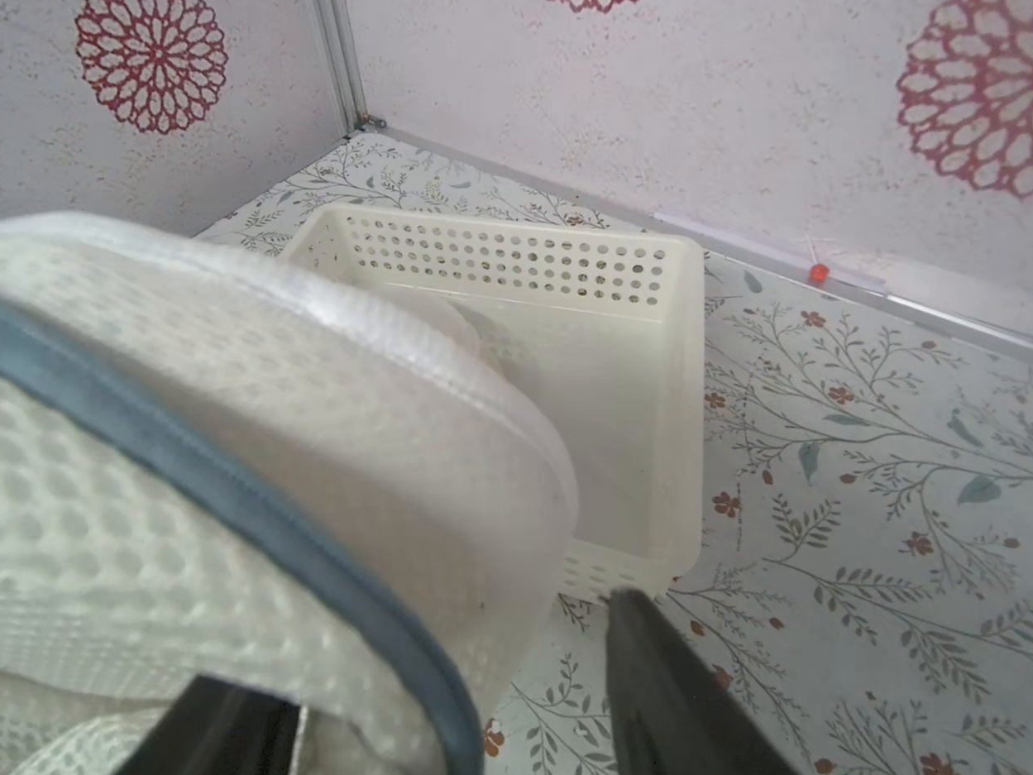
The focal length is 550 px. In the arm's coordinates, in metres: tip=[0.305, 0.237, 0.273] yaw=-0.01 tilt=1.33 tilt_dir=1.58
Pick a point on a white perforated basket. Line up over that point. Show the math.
White perforated basket: at (523, 270)
Where the gripper would land: below the image
Error right in the image ≈ 0.040 m
Error up in the image ≈ 0.361 m
Image right, in the arm's axes = (cos(yaw), sin(yaw)) = (cos(-0.01), sin(-0.01)) = (1.000, -0.010)
Image up, in the arm's axes = (-sin(yaw), cos(yaw)) = (0.010, 1.000)
Move = error right × image right + error up × image up = 0.040 × (1.000, -0.010) + 0.361 × (0.010, 1.000) = (0.044, 0.361) m
Target = tip + move = (0.305, 0.237) + (0.044, 0.361) = (0.349, 0.598) m
Length of the move = √(0.044² + 0.361²) = 0.364 m
Already lined up (within 0.02 m)? 0.364 ≥ 0.02, so no
